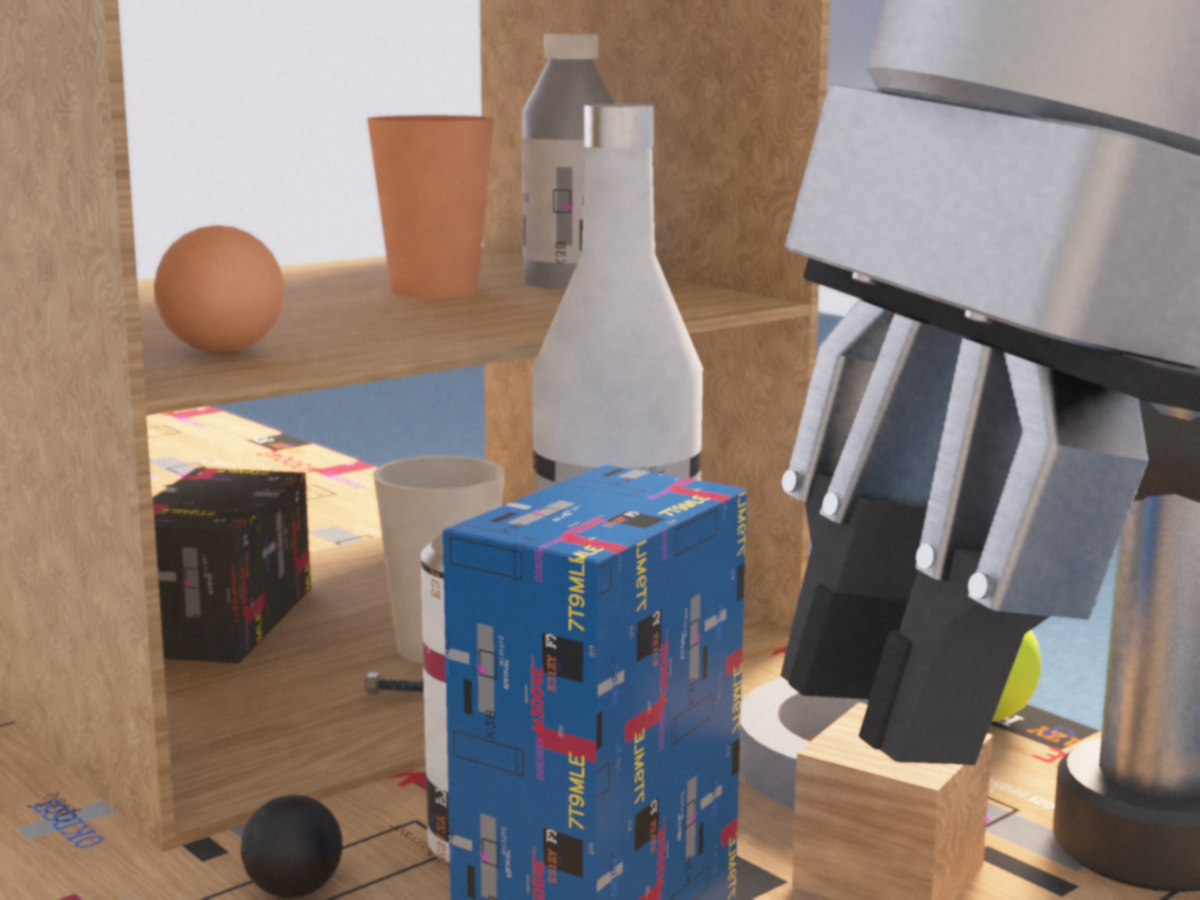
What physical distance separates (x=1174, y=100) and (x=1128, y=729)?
0.440 metres

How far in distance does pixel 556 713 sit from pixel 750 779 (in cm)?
22.8

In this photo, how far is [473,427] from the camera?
4720 mm

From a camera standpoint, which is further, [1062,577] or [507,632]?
[507,632]

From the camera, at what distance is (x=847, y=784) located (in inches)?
24.69

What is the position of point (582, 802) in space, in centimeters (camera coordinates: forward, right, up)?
(53.7, -0.6, -11.7)

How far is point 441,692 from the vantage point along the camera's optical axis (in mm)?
643

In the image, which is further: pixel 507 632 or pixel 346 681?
pixel 346 681

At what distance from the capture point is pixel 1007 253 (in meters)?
0.271

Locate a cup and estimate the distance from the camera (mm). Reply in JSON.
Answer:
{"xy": [432, 199], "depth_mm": 859}

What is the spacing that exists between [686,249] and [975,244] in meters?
0.658

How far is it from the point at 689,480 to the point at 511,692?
11.2cm

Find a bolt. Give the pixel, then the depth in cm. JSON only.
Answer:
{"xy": [391, 684], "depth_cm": 82.1}

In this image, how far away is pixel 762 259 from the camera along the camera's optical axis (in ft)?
2.903

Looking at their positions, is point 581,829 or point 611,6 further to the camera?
point 611,6

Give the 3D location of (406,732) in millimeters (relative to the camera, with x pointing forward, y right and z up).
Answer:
(779, -93, -136)

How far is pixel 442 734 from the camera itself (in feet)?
2.124

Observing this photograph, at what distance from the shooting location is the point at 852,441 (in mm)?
321

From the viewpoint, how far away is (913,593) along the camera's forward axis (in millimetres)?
304
